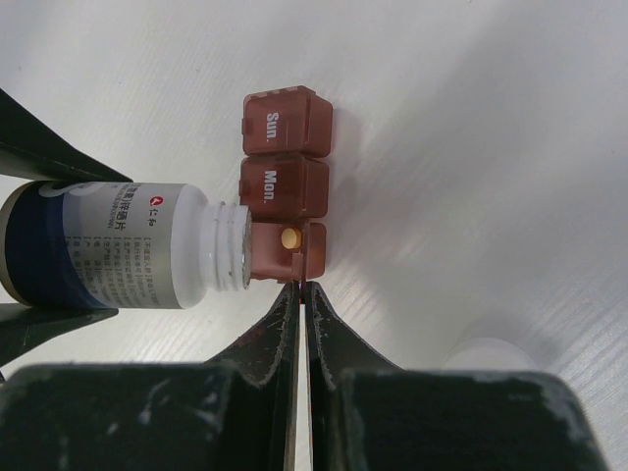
> What would you say the width of the dark red-brown plastic three-cell strip is? Tell me briefly.
Best guess: 0.042 meters.
> The white desk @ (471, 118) — depth? Tell me briefly.
Approximately 0.157 meters.
> Can you estimate how long the dark red-brown plastic three-cell strip is? Tell me briefly.
My estimate is 0.086 meters.
